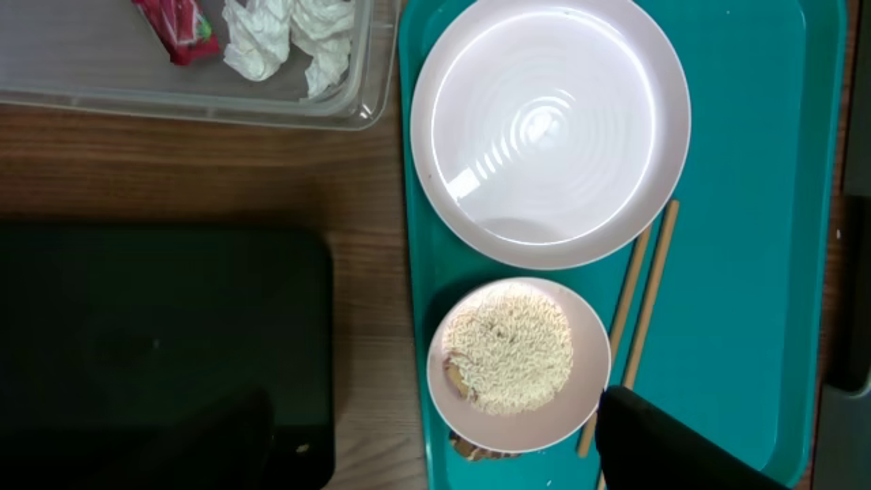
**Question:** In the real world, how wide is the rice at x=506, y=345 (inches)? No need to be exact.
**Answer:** 3 inches

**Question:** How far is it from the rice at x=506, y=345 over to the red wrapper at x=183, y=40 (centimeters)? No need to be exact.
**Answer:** 28 centimeters

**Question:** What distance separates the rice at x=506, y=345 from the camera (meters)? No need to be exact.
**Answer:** 0.31 meters

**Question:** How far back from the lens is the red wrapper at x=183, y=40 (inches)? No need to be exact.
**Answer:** 10 inches

